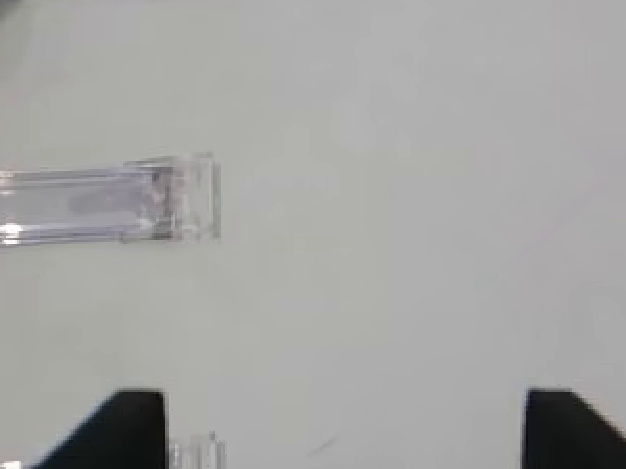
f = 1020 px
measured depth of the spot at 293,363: 34.3 cm.
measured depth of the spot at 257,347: 34.6 cm.
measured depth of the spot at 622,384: 34.5 cm.
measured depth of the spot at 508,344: 35.2 cm.
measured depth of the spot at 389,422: 33.0 cm.
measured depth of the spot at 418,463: 32.2 cm.
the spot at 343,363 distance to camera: 34.4 cm.
